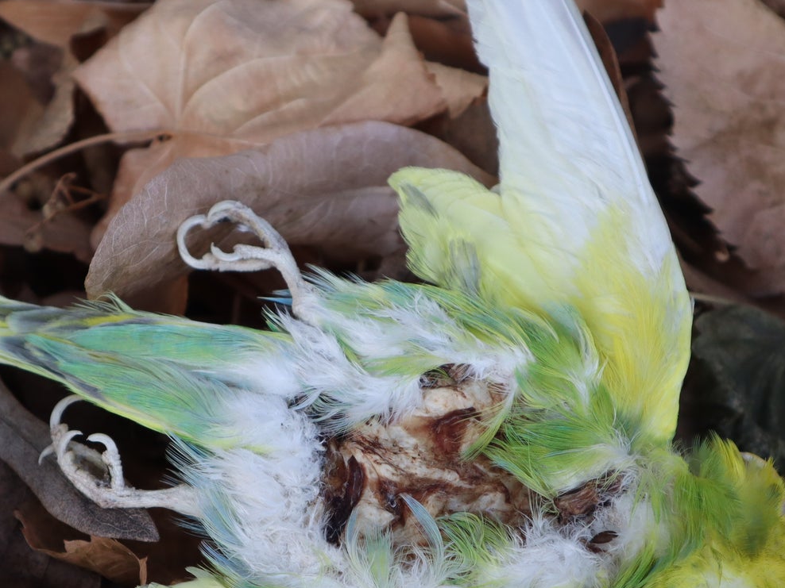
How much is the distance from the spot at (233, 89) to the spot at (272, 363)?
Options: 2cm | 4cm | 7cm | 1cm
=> 7cm
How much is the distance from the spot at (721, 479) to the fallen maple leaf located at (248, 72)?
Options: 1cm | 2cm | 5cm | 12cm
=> 12cm
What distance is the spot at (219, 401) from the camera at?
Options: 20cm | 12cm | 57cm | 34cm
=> 20cm
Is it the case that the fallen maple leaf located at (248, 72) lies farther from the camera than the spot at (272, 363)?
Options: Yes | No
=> Yes
